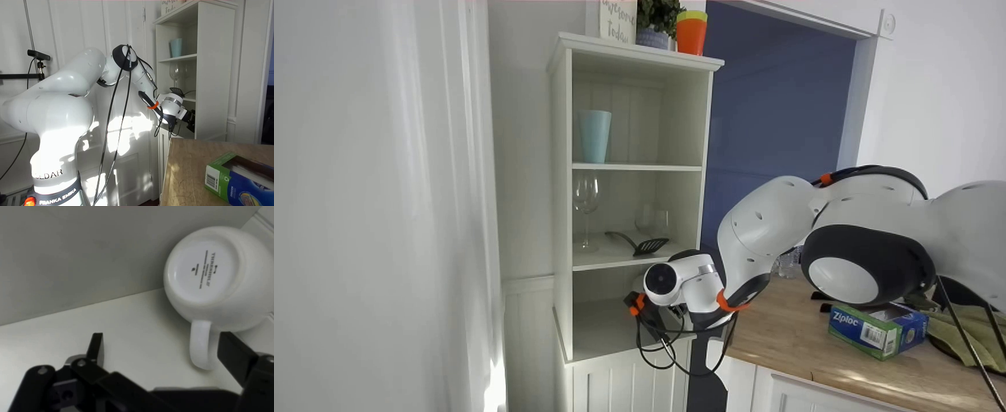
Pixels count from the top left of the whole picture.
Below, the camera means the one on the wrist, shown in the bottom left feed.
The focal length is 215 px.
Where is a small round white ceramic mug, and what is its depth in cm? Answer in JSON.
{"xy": [227, 279], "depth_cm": 16.6}
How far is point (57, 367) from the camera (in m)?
0.15
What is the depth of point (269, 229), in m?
0.25
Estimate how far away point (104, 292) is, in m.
0.19
